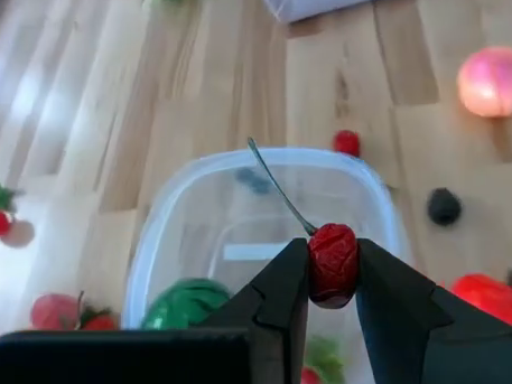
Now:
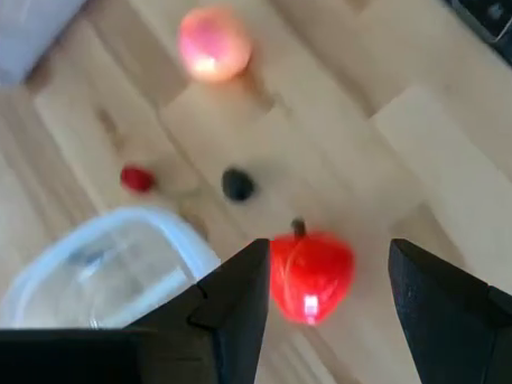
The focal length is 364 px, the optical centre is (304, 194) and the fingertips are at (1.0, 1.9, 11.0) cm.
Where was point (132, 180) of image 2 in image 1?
[348, 145]
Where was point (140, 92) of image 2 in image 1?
[387, 83]
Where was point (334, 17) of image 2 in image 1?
out of view
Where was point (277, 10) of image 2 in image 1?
out of view
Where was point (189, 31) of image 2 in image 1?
[494, 61]
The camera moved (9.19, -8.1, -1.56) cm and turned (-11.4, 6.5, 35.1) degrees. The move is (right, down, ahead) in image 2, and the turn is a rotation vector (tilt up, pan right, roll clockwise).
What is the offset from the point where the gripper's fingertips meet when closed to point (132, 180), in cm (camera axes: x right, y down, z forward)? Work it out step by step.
Same point in image 1: (348, 145)
Lens distortion: small
Corrected for the turn = (348, 145) rotated by (11.4, -6.5, -35.1) degrees = (250, 68)
Parallax in x = 250 - 132 = 118 px
Pixels from centre = 250 - 304 = -54 px
Depth = (focal length · move right - pixels from centre · move ahead) / parallax = (364 · 9.19 - (-54) · (-1.56)) / 118 = (3345.16 - 84.24) / 118 = 3260.92 / 118 = 27.6 cm
Right of the camera = (x - centre x) · depth / focal length = (132 - 304) · 27.6 / 364 = -13.0 cm
Down from the camera = (y - centre y) · depth / focal length = (180 - 194) · 27.6 / 364 = -1.1 cm
From the fingertips = (right, down, depth) - fingertips = (-13.0, -1.1, 27.6) - (1.0, 1.9, 11.0) = (-14.0, -3.0, 16.6) cm
Would closing now pinch that exact spot? no
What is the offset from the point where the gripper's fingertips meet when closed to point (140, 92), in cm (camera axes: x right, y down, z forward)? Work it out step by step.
Same point in image 1: (387, 83)
Lens distortion: small
Corrected for the turn = (387, 83) rotated by (11.4, -6.5, -35.1) degrees = (245, -15)
Parallax in y = -15 - 92 = -107 px
Pixels from centre = -15 - 194 = -209 px
Depth = (focal length · move down - pixels from centre · move ahead) / parallax = (364 · (-8.1) - (-209) · (-1.56)) / (-107) = (-2948.4 - 326.04) / (-107) = -3274.44 / (-107) = 30.6 cm
Right of the camera = (x - centre x) · depth / focal length = (140 - 304) · 30.6 / 364 = -13.8 cm
Down from the camera = (y - centre y) · depth / focal length = (92 - 194) · 30.6 / 364 = -8.6 cm
From the fingertips = (right, down, depth) - fingertips = (-13.8, -8.6, 30.6) - (1.0, 1.9, 11.0) = (-14.8, -10.5, 19.6) cm
Would closing now pinch that exact spot? no
